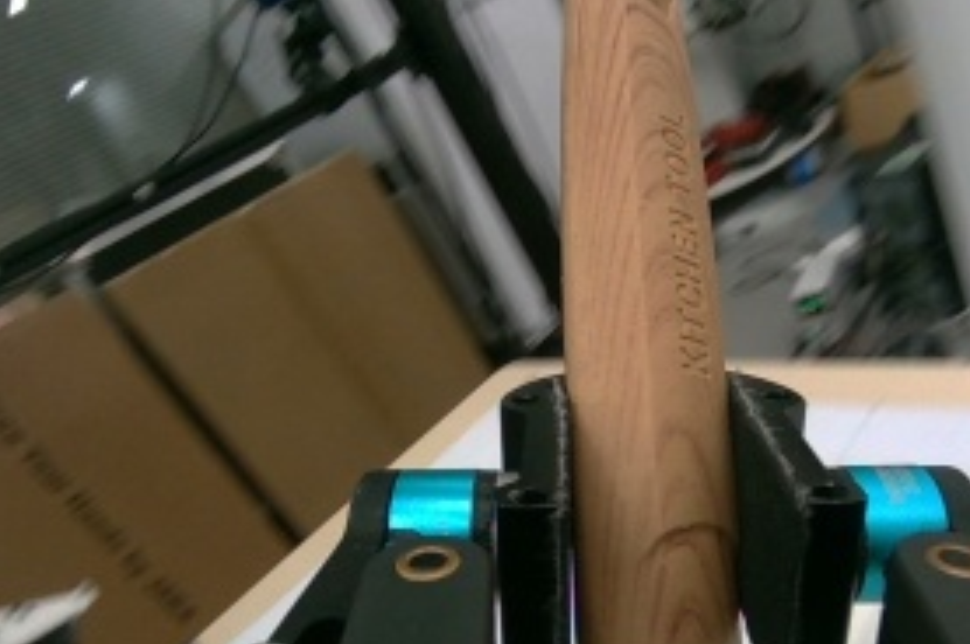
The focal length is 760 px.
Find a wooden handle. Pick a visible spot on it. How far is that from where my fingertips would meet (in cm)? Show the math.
Where the fingertips would meet: pixel (626, 456), depth ≈ 11.2 cm
Wooden handle: pixel (646, 379), depth ≈ 8.7 cm
Forward = object depth - fingertip depth = 8.7 - 11.2 = -2.5 cm
Right of the fingertips ≈ 0.0 cm
Down from the fingertips ≈ -1.0 cm
Straight-line distance = √(forward² + right² + down²) = √((-2.5)² + 0.0² + (-1.0)²) = 2.7 cm
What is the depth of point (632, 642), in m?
0.086
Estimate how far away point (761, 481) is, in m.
0.082
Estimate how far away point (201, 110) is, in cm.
249.1
